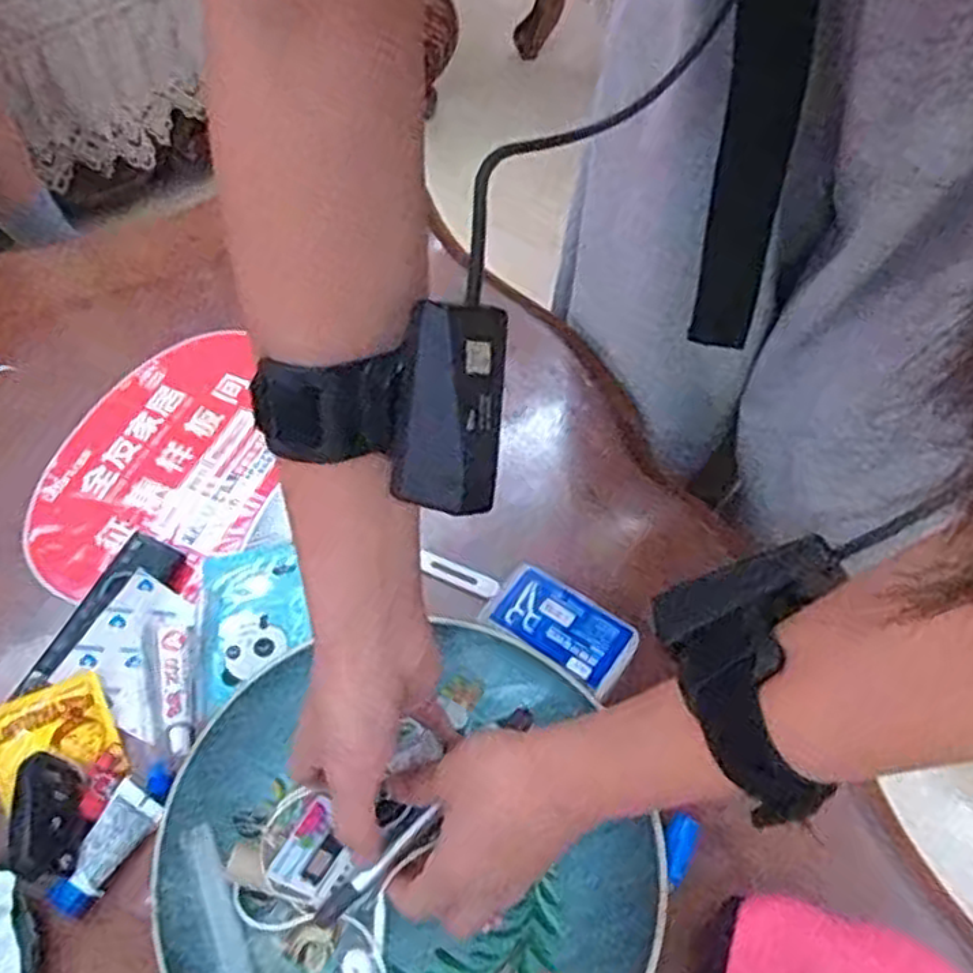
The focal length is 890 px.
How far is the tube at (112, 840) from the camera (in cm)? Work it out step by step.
Edge pixels: (145, 790), (64, 916)
True size ≈ 7.7 cm
Size in the image = √((145 − 64)² + (916 − 790)²) = 150 px
Depth = focal length × true size ÷ size in the image = 890 × 7.7 ÷ 150 = 45.7 cm
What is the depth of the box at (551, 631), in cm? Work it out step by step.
Edge pixels: (503, 583), (625, 669)
True size ≈ 8.3 cm
Size in the image = √((625 − 503)² + (669 − 583)²) = 149 px
Depth = focal length × true size ÷ size in the image = 890 × 8.3 ÷ 149 = 49.6 cm
